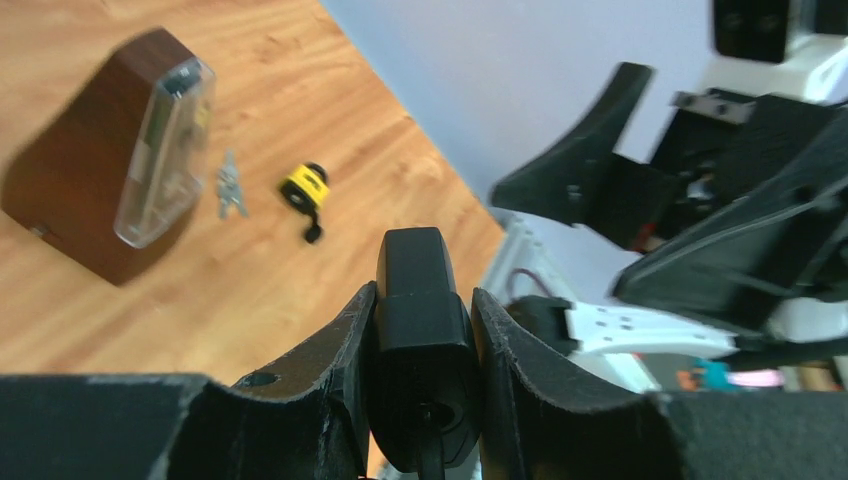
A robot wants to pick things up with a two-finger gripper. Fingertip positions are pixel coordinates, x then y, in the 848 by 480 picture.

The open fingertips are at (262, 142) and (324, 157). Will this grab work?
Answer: No

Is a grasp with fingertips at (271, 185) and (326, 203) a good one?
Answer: Yes

